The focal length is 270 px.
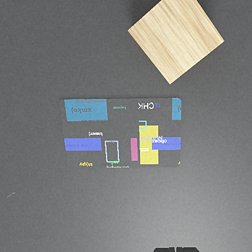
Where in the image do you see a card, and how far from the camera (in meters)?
[122, 132], 0.201 meters

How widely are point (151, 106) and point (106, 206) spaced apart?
0.092 m

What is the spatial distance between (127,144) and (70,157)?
0.045 m

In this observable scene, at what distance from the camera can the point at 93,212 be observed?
0.745 feet

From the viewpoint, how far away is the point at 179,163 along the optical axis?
0.204 metres

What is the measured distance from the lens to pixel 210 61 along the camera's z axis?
0.588 feet

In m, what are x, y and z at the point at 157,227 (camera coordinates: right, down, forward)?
(0.026, 0.086, 0.227)

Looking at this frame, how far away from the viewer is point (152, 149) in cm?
20.3

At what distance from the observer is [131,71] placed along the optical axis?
187mm

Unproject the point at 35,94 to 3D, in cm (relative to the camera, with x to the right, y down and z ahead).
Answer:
(-6.4, -2.2, 19.9)

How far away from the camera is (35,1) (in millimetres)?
179

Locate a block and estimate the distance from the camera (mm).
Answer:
(176, 33), 142 mm

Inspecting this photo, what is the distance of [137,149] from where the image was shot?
0.669ft

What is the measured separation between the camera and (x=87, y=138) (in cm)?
20.5
